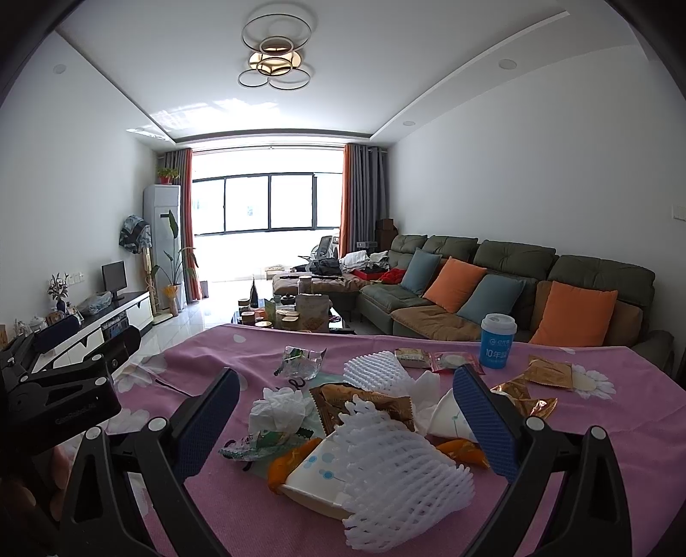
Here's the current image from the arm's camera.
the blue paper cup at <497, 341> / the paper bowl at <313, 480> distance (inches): 12.7
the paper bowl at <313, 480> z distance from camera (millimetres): 149
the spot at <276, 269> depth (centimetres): 464.8
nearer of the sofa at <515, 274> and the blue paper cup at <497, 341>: blue paper cup
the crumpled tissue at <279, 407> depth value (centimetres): 22.8
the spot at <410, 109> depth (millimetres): 2279
